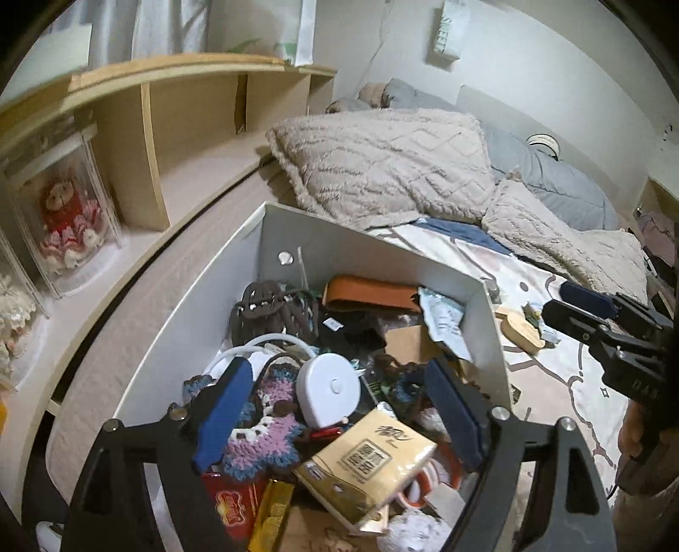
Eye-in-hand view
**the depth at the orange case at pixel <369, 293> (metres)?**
0.279

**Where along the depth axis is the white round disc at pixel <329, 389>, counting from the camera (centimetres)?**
18.3

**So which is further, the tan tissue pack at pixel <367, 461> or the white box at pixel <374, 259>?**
white box

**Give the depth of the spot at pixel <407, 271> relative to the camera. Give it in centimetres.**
28.3

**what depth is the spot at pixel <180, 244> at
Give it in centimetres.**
38.3

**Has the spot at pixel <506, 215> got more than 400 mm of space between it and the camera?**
Yes.

